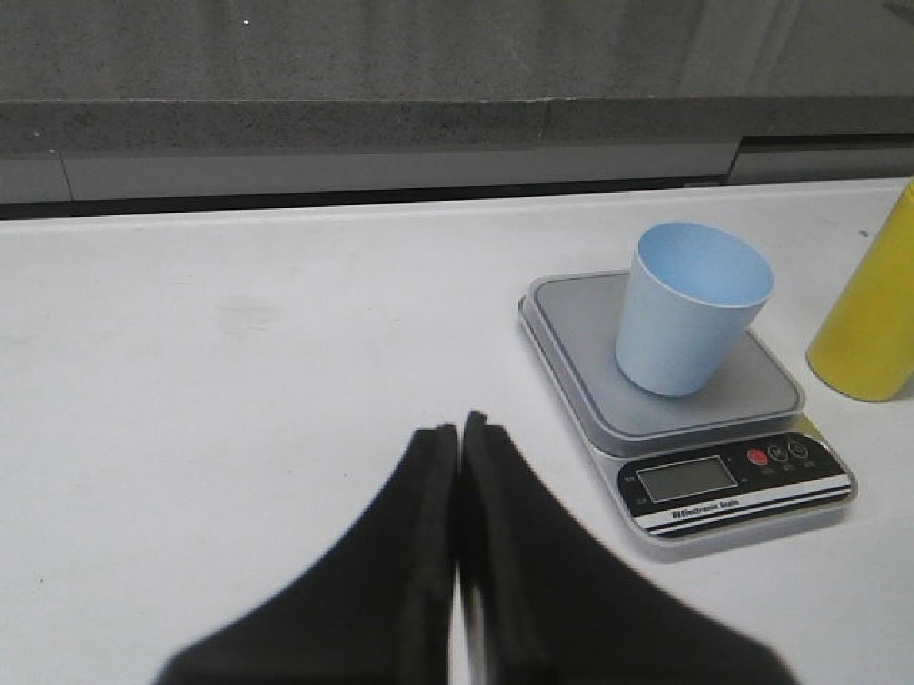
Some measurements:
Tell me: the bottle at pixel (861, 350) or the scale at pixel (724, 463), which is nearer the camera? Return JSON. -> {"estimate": "scale"}
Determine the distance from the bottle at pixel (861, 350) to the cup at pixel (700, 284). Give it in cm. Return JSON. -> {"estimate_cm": 13.8}
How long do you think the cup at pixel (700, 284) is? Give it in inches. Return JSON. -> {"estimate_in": 4.0}
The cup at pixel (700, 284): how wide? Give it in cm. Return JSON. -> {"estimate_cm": 6.4}
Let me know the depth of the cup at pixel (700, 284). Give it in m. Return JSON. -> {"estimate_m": 0.421}
